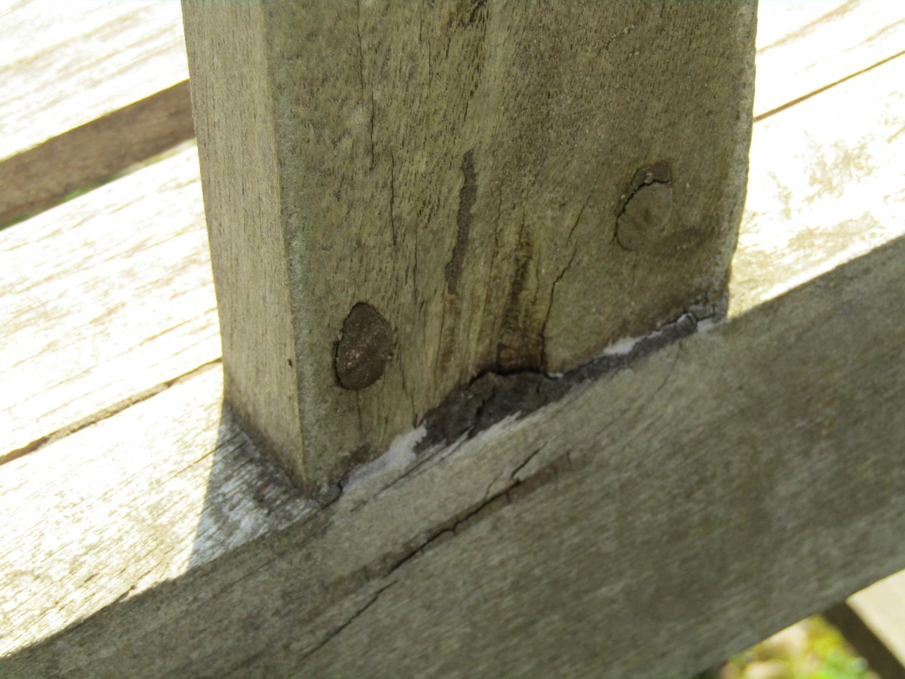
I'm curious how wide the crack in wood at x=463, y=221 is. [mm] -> Around 2 millimeters, I'd say.
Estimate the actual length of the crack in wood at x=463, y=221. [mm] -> 19 millimeters, roughly.
